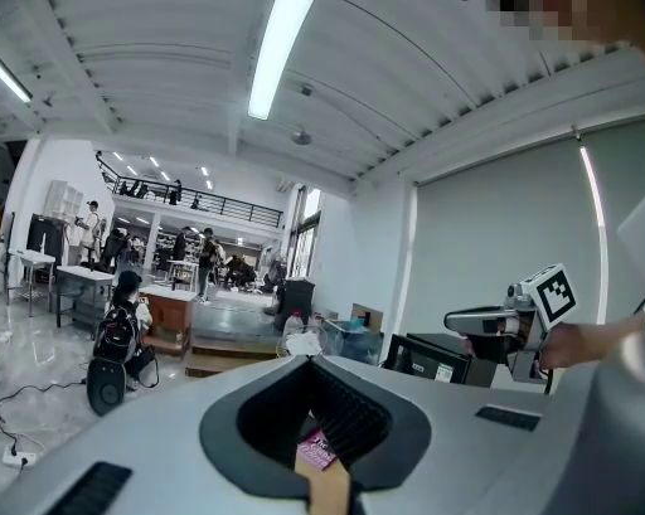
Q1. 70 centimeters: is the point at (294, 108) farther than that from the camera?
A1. Yes

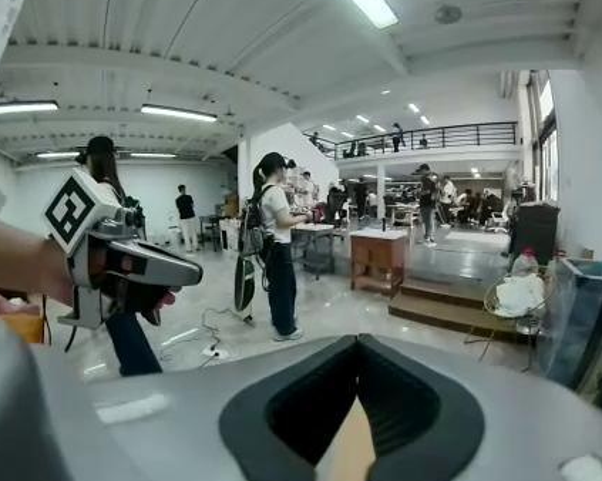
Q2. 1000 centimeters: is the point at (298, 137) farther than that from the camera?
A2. No

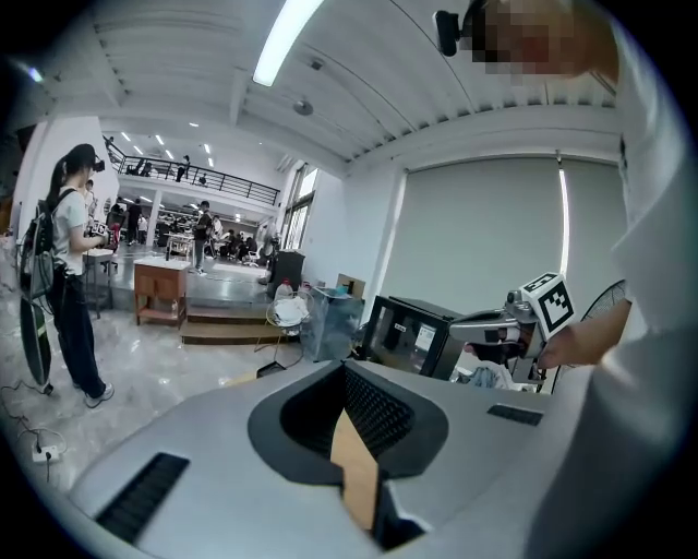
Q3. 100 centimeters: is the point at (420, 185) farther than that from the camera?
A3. Yes

